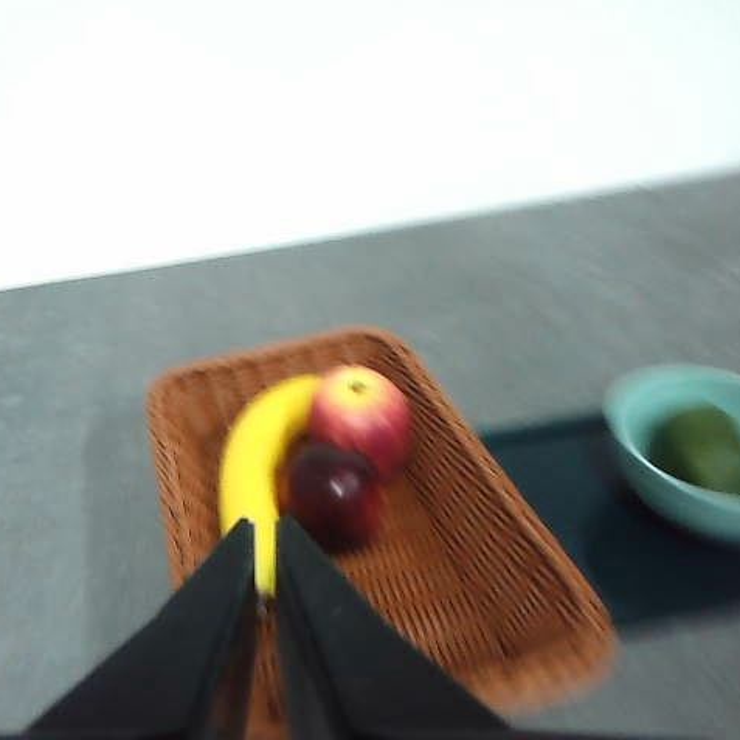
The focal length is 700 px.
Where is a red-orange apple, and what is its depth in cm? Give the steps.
Location: (359, 413)
Endpoints: (318, 388), (410, 443)
Apparent size = √((410 - 318)² + (443 - 388)²) = 107 px
Actual size ≈ 6.9 cm
Depth = focal length × actual size / apparent size = 700 × 6.9 / 107 = 45.1 cm
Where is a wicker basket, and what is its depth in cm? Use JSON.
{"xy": [466, 573], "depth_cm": 41.1}
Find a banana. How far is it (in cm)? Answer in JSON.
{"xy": [273, 418], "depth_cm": 48.2}
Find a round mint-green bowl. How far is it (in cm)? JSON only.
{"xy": [646, 397], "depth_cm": 47.4}
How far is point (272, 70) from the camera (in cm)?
70.2
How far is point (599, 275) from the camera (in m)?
0.695
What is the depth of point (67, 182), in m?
0.729
